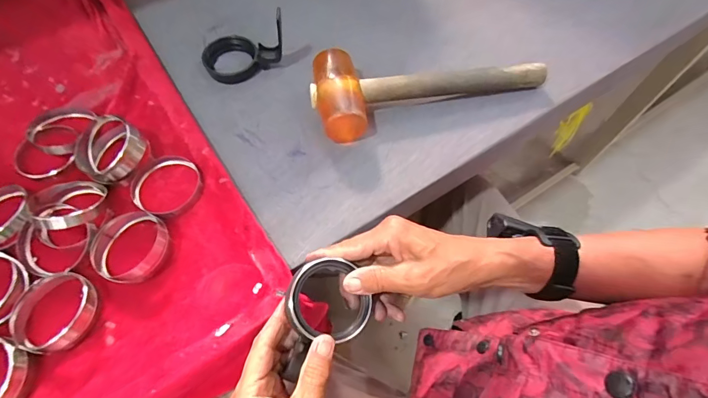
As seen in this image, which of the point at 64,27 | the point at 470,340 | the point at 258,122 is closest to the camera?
the point at 470,340

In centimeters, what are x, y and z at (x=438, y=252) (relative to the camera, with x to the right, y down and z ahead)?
(6.9, 4.4, 31.7)

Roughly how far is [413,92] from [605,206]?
1.09 metres

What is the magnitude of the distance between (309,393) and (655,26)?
69.0cm

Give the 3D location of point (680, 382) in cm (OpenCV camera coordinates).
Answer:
(16.1, 9.1, 19.1)

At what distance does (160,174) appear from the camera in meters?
0.44

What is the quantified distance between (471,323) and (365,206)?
0.22 meters

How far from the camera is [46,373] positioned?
342 mm

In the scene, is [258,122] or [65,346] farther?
[258,122]

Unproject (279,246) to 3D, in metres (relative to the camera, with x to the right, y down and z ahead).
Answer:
(-0.079, 0.051, 0.415)

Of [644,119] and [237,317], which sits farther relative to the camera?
[644,119]

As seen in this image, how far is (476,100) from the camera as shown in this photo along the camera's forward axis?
0.51 m

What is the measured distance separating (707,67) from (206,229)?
2005mm

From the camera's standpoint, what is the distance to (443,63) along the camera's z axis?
1.916ft

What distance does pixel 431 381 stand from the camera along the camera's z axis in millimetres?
418

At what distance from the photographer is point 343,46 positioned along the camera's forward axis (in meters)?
0.61

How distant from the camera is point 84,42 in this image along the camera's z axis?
21.00 inches

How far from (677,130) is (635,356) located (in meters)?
1.46

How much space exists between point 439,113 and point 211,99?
295 mm

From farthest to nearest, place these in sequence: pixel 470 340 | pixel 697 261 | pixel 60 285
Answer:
pixel 470 340 > pixel 60 285 > pixel 697 261

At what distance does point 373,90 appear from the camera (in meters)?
0.47

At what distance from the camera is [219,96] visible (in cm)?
50.4

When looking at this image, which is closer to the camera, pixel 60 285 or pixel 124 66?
pixel 60 285
